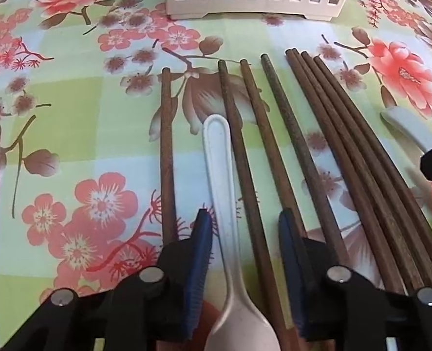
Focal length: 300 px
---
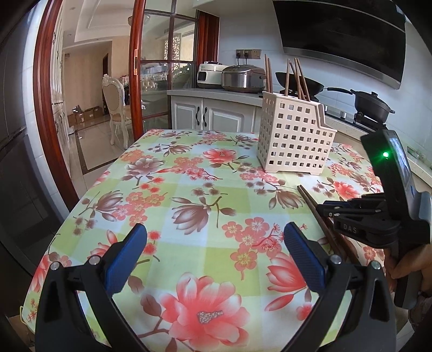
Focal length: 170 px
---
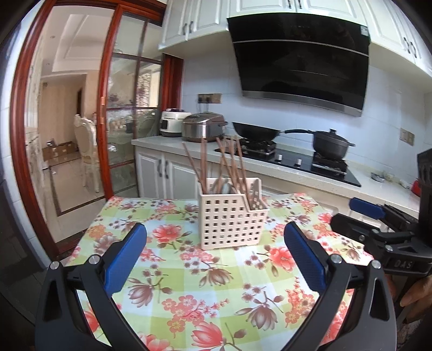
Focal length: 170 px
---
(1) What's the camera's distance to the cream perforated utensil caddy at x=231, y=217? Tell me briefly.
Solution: Estimated at 33.6 cm.
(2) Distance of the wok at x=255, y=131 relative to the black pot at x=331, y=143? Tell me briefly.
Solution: That's roughly 42.7 cm.
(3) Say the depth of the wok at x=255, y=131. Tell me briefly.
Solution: 88.9 cm.
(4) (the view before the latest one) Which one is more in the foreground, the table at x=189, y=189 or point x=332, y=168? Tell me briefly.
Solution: The table at x=189, y=189 is nearer.
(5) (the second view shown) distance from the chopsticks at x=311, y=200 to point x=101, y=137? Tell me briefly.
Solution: roughly 343.7 cm
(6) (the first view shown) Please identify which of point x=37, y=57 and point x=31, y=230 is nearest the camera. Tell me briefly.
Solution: Point x=31, y=230 sits closer.
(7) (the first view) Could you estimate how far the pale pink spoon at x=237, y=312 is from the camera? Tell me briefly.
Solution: Approximately 10.4 cm.
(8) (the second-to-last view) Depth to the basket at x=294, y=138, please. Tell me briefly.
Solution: I'd estimate 27.5 cm.
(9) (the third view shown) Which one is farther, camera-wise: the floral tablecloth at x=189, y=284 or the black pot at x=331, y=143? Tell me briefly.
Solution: The black pot, by depth.
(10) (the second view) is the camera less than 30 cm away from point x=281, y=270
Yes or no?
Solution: Yes.
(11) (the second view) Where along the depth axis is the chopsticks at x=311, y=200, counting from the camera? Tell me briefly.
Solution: Its depth is about 24.2 cm.
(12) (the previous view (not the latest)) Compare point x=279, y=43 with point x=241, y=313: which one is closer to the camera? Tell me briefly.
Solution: Point x=241, y=313 sits closer.
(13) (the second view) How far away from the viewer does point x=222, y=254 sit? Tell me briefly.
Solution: I'd say 16.9 cm.
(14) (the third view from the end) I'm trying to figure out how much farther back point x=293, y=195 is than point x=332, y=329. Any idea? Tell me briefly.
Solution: About 8.1 cm.
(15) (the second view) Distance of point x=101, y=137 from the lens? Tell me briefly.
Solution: That's 260.3 cm.
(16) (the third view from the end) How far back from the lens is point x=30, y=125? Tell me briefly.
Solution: Depth: 14.9 cm.
